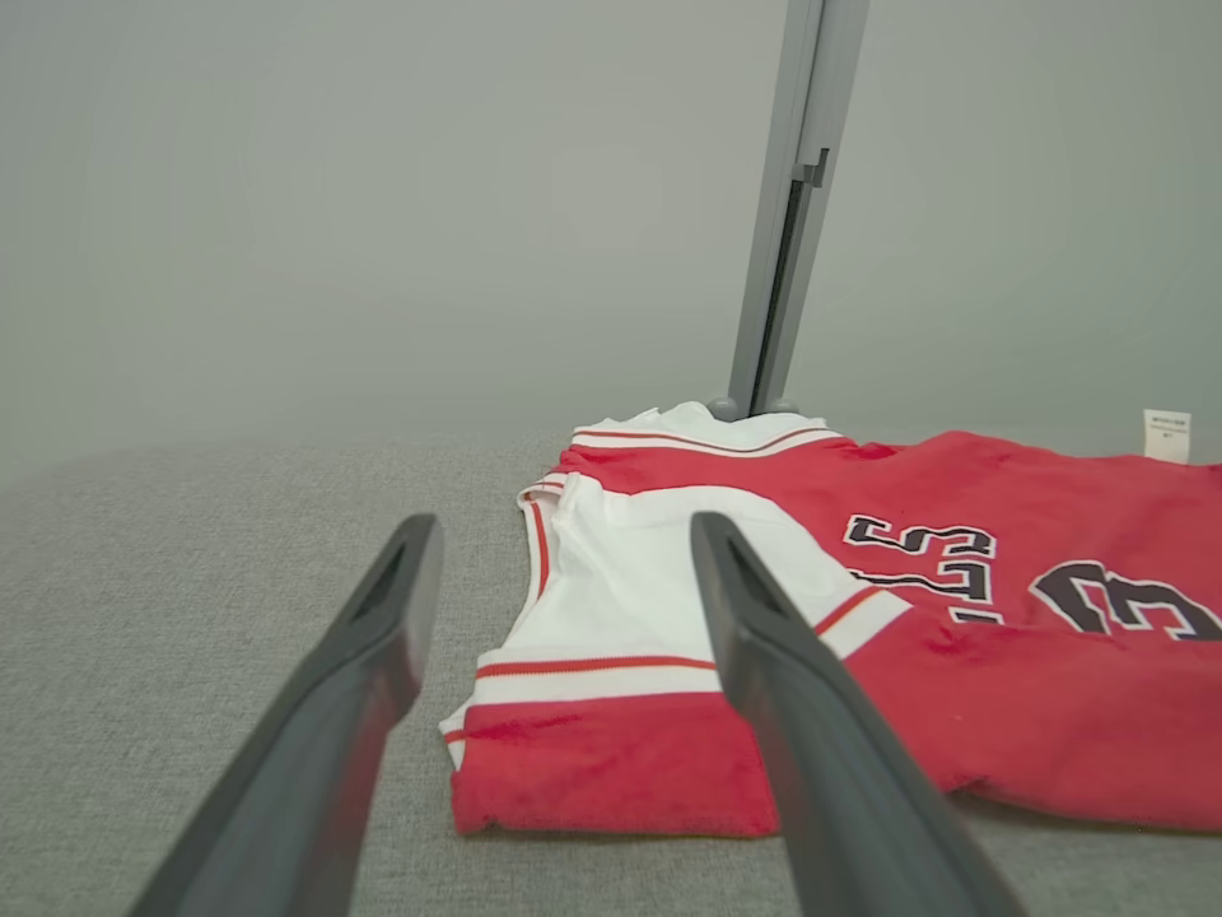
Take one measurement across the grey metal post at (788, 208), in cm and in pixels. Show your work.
Physical size ≈ 6.9 cm
Edge pixels: (758, 202), (823, 215)
Size in the image = √((823 − 758)² + (215 − 202)²) = 66 px
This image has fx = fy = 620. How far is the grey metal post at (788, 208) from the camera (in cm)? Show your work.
Depth = focal length × physical size ÷ size in the image = 620 × 6.9 ÷ 66 = 64.8 cm
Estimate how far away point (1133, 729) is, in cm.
18.2
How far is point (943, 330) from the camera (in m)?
0.70
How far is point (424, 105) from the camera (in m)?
0.57
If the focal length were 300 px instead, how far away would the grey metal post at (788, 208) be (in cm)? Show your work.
Depth = focal length × physical size ÷ size in the image = 300 × 6.9 ÷ 66 = 31.4 cm
